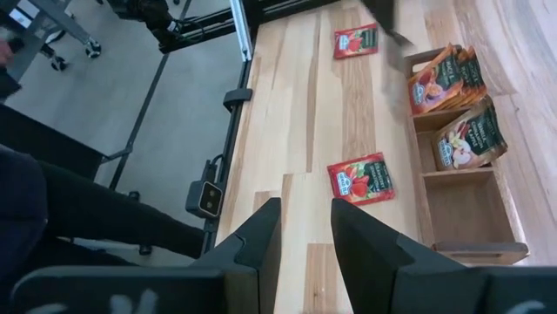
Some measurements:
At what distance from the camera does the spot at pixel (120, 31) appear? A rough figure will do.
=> 3195 mm
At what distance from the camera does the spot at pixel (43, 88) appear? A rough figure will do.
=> 3271 mm
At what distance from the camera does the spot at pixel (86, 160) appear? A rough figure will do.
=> 1950 mm
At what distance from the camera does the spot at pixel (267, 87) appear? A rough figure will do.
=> 527 mm
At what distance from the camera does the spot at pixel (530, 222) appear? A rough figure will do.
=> 284 mm
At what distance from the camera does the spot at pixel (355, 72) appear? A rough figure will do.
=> 462 mm
